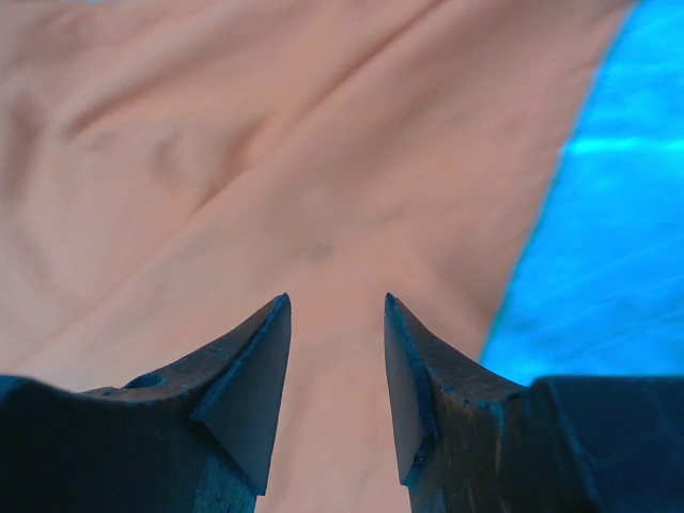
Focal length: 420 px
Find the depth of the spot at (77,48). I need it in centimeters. 24.5
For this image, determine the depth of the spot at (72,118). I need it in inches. 10.2
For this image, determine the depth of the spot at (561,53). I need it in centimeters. 17.3
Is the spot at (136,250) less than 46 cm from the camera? yes
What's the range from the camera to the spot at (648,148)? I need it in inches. 6.8
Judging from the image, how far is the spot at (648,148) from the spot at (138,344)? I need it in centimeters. 31.5
